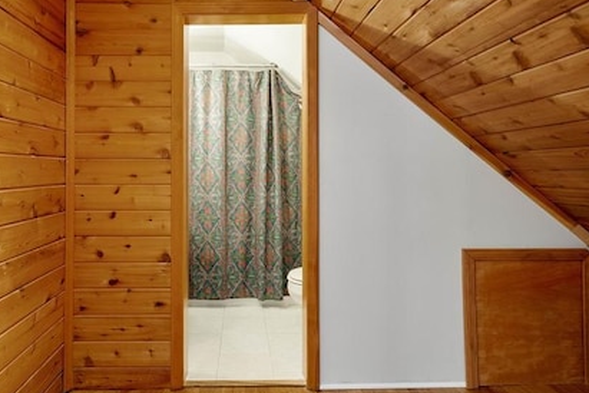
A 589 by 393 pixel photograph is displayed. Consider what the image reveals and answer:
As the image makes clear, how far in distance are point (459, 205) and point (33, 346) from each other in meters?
2.07

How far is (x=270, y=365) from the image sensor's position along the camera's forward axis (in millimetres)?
2692

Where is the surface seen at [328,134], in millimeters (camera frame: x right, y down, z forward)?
(166, -315, 2352)

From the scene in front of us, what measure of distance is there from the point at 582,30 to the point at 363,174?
1175 millimetres

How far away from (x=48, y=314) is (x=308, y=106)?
154 cm

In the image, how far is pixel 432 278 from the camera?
2481 mm

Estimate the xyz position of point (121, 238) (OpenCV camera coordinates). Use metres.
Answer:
(-0.86, 0.21, 2.27)

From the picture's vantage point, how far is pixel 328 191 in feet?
7.79

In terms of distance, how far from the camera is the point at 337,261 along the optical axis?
2.40 metres

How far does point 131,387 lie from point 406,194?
1657 mm

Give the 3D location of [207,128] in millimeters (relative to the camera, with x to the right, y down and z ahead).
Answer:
(-711, -553, 3712)

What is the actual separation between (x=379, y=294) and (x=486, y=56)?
1236mm

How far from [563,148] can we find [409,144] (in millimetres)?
652

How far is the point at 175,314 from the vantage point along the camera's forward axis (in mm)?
2313

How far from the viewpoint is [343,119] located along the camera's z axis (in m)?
2.36

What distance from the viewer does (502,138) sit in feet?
7.43

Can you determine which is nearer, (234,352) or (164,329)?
(164,329)

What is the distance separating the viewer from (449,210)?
97.2 inches

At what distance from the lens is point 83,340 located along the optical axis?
2271mm
